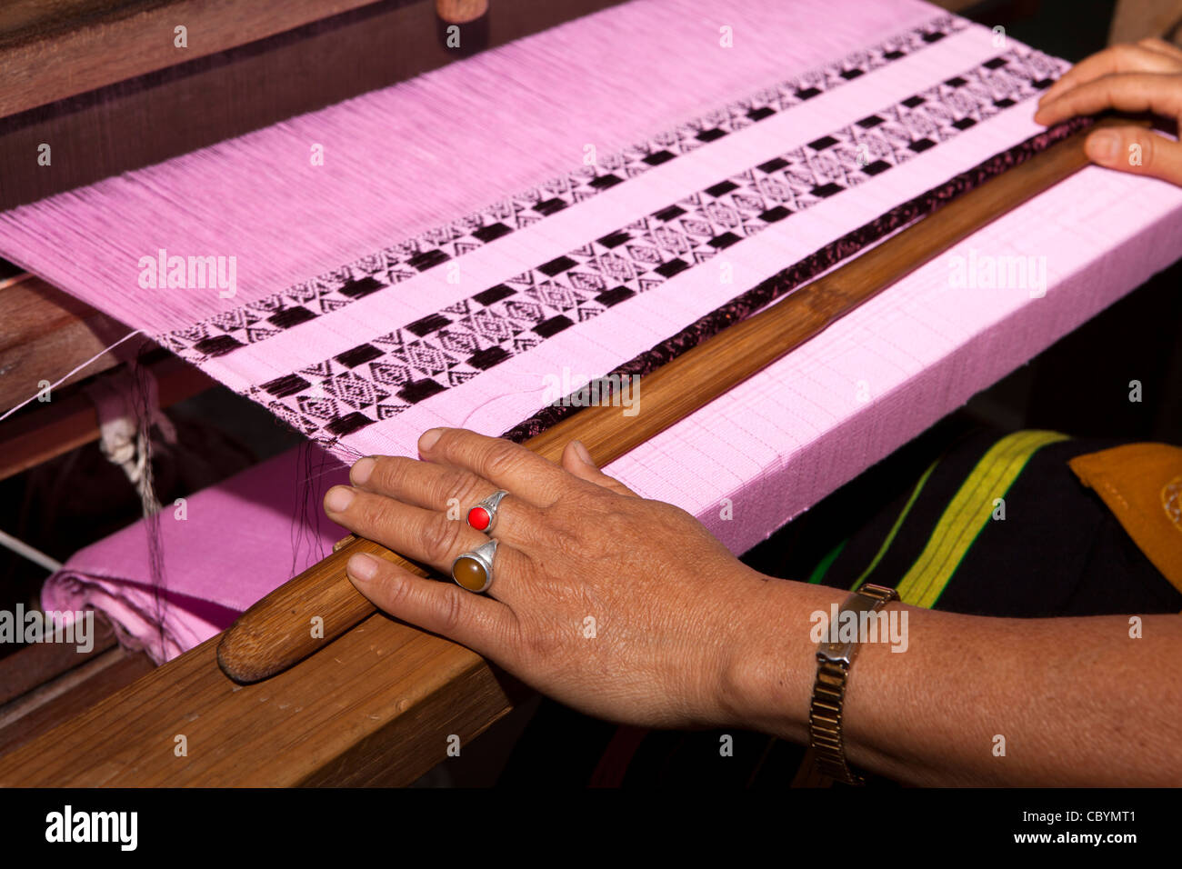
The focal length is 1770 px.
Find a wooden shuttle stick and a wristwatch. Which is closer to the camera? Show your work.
Wooden shuttle stick: pixel (665, 404), depth ~ 75.0 cm
Wristwatch: pixel (835, 687), depth ~ 65.1 cm
Depths: 65.1 < 75.0
Answer: wristwatch
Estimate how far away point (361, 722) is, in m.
0.633
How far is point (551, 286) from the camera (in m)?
0.824
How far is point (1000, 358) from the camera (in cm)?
85.9
